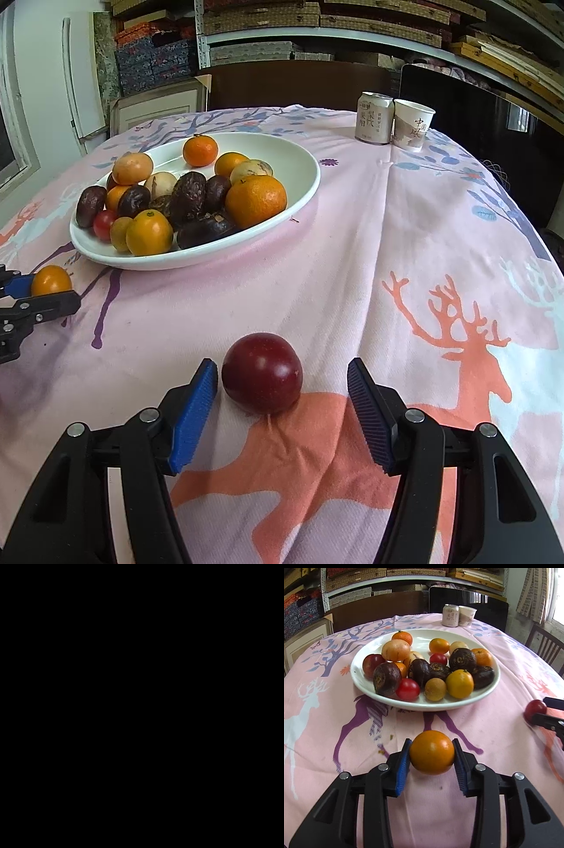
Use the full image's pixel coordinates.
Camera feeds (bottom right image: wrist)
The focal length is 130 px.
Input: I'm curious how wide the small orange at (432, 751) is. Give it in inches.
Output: It's about 1.4 inches across.
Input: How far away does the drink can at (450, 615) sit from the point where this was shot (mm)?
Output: Roughly 396 millimeters from the viewpoint.
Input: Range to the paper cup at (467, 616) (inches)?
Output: 15.9 inches or so.
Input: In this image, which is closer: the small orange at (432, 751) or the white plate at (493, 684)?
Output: The small orange is closest.
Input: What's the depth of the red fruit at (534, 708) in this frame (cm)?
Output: I'd say 15.3 centimeters.
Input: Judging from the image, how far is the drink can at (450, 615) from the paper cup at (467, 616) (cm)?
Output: The distance is about 6.9 centimeters.
